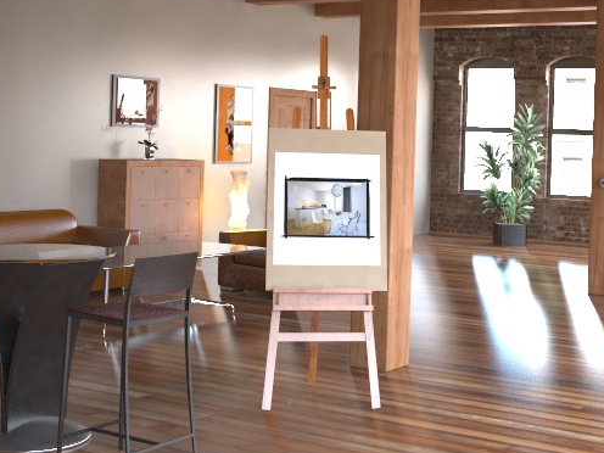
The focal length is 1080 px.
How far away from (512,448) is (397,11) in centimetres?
295

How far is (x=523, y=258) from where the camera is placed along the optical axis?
13.9 meters

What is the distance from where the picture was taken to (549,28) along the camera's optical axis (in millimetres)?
15904

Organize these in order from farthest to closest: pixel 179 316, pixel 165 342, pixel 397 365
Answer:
pixel 165 342 > pixel 397 365 > pixel 179 316

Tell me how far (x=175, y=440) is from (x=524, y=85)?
12.3 meters

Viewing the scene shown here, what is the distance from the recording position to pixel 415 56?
7117mm

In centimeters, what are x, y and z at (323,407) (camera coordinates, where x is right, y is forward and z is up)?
(13, 618, -101)

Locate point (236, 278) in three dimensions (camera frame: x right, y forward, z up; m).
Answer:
(-0.61, 10.47, -0.49)

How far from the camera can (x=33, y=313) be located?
530cm

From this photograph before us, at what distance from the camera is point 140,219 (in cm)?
1149

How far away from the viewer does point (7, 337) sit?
214 inches

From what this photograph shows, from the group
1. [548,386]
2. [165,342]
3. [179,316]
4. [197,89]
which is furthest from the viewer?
[197,89]

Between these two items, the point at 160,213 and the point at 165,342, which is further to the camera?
the point at 160,213

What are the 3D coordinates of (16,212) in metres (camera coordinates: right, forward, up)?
(-2.63, 10.37, 0.14)

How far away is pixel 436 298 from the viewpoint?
10319 millimetres

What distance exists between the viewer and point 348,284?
20.5 feet

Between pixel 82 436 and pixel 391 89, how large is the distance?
2.90 meters

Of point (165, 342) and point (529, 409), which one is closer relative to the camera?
point (529, 409)

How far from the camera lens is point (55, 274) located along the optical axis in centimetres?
527

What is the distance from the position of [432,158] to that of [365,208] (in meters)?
11.1

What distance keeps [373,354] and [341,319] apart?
9.44 ft

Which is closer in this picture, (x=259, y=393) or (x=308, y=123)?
(x=259, y=393)

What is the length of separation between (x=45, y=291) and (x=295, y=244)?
5.01ft
